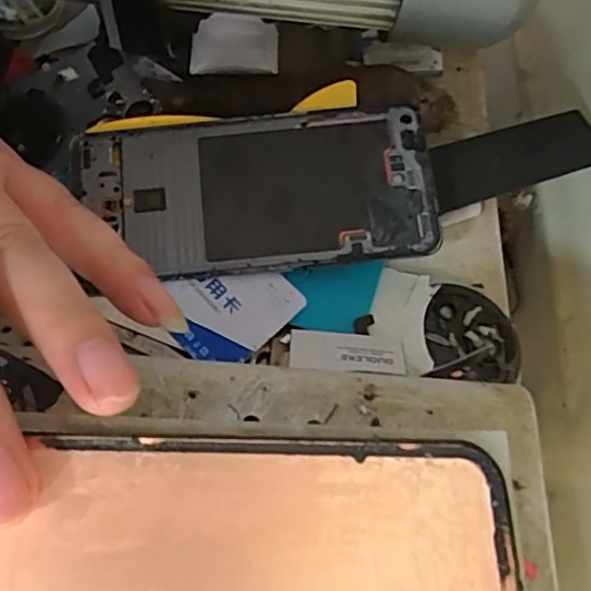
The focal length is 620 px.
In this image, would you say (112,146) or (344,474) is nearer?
(344,474)

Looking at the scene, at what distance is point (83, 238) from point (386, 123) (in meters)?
0.17

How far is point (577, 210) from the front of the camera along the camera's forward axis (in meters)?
0.37

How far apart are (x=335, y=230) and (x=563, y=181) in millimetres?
182

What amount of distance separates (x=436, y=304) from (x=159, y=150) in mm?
148

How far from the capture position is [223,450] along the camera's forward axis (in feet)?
0.46

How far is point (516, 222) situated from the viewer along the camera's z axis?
0.41 m

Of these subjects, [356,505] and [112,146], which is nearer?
[356,505]

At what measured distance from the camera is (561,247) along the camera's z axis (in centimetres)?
38.0

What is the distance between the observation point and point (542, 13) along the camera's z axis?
0.41 meters

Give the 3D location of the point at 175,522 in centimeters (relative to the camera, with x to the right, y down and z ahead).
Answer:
(-2.6, 4.8, 13.5)

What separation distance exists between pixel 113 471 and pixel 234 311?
0.457 ft

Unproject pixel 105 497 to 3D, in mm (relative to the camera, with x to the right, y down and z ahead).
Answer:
(-41, 43, 135)

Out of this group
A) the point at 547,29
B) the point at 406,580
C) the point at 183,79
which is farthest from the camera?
the point at 547,29

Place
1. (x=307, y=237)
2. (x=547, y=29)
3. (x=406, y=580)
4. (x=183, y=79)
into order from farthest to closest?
(x=547, y=29)
(x=183, y=79)
(x=307, y=237)
(x=406, y=580)

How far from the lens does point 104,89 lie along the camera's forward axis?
307mm

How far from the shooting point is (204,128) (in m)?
0.28

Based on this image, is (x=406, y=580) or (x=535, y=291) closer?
(x=406, y=580)

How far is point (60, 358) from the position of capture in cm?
13.6

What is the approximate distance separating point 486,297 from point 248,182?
0.12 m

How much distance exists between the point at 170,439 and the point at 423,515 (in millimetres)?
57

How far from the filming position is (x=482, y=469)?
14.6 centimetres

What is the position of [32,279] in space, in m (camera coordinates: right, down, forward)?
(-0.062, -0.004, 0.142)
